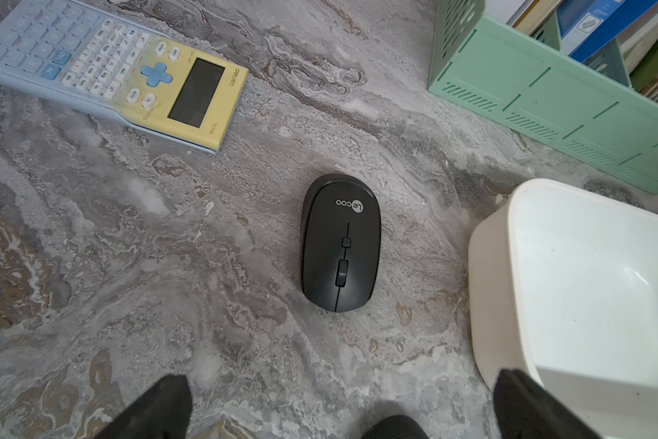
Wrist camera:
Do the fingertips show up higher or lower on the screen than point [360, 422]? Higher.
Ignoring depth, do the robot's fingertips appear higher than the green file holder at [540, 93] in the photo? No.
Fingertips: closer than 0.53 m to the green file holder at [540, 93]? Yes.
